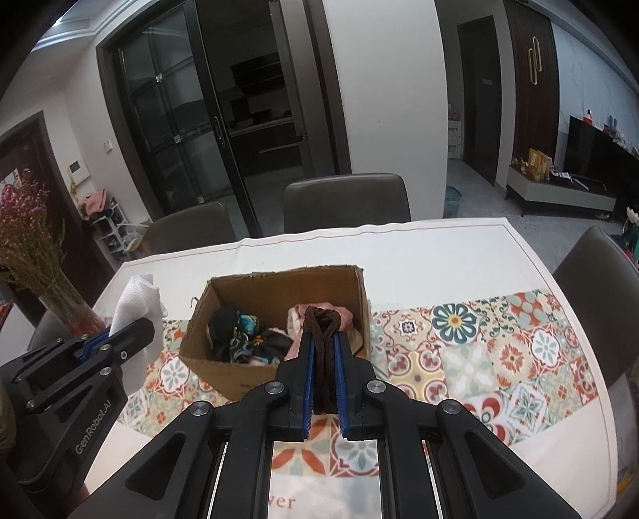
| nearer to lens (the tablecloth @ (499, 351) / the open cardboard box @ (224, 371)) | the open cardboard box |
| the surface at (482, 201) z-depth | 206 cm |
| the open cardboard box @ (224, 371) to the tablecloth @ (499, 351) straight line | 43 cm |
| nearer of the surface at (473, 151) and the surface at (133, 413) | the surface at (133, 413) |
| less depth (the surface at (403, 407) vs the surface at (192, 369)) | the surface at (403, 407) |
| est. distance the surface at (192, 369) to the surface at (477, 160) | 365 cm |
